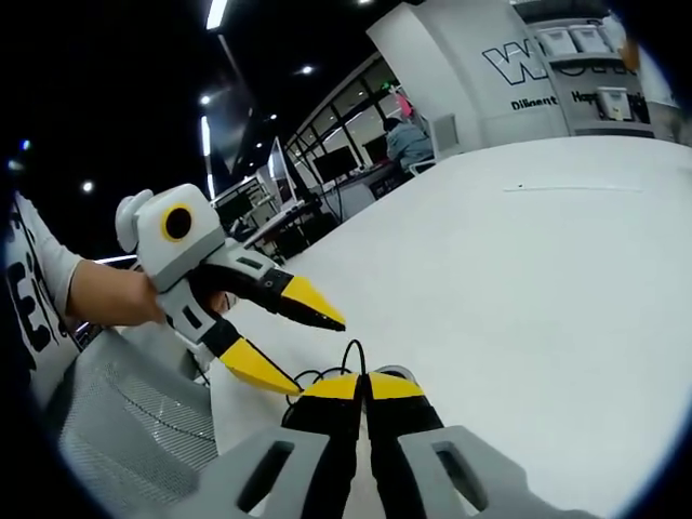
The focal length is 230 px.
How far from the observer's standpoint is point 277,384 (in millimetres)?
104

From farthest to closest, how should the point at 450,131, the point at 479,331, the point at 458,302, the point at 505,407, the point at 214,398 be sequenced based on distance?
the point at 450,131 > the point at 214,398 > the point at 458,302 > the point at 479,331 > the point at 505,407

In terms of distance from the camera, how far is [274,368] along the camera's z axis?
0.109 m

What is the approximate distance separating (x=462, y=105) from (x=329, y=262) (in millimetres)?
2184

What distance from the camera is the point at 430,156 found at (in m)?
1.713

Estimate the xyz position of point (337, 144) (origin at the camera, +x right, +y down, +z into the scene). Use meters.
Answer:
(-0.359, -2.309, 3.918)

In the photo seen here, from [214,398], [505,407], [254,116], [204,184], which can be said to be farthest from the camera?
[204,184]

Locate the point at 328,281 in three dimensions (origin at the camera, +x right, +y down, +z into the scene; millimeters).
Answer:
(-47, 26, 371)

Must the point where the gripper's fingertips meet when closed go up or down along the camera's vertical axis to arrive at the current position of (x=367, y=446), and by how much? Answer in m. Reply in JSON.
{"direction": "down", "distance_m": 0.056}

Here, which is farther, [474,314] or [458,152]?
[458,152]

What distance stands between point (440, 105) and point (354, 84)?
2049 mm

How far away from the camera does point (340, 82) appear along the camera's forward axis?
9.541 feet

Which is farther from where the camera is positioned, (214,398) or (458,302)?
(214,398)

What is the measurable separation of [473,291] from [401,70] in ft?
8.588

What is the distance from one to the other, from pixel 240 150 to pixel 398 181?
1.697 m

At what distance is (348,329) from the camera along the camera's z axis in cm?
23.7

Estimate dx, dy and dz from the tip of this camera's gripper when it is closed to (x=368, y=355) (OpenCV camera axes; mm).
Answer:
(6, 17, 66)

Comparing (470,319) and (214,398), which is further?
(214,398)

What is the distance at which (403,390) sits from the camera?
8.2 cm

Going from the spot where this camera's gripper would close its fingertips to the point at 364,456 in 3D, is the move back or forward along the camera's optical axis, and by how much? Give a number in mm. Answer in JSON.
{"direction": "back", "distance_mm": 18}

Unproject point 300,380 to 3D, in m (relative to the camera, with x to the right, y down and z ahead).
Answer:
(-0.055, 0.112, 0.199)

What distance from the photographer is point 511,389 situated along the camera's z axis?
10.0cm

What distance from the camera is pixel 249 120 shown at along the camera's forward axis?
501mm

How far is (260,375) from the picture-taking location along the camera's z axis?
104mm

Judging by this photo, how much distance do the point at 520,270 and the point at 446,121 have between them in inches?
75.23

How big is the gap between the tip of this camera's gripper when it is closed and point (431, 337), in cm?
7.4

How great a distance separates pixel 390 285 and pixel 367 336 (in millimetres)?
79
